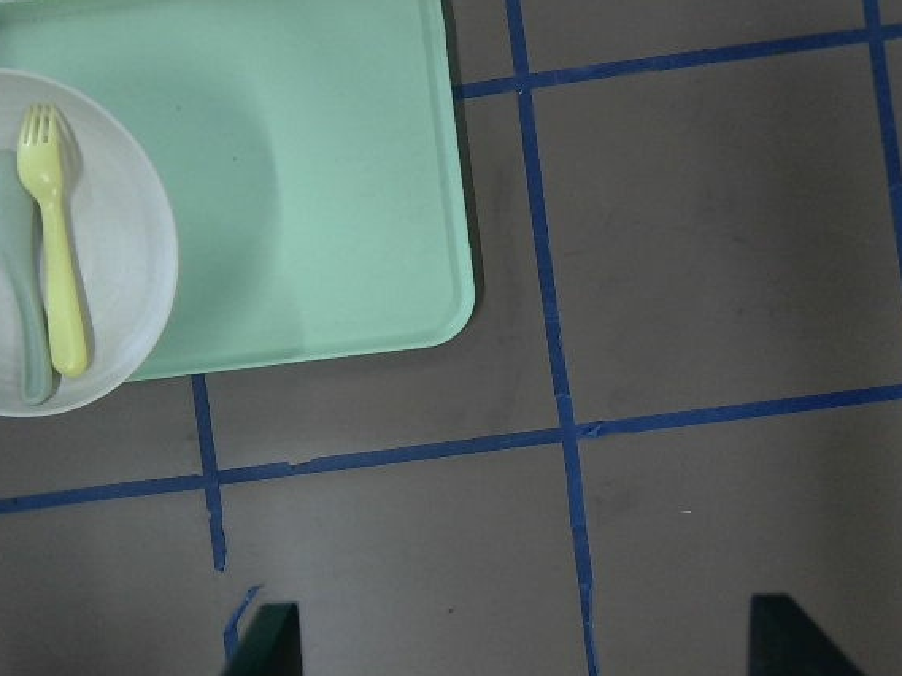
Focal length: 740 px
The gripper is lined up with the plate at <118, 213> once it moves 9.9 inches to the left and 4.6 inches up.
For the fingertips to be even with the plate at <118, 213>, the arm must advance 13.9 inches.
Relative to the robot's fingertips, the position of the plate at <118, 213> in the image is higher.
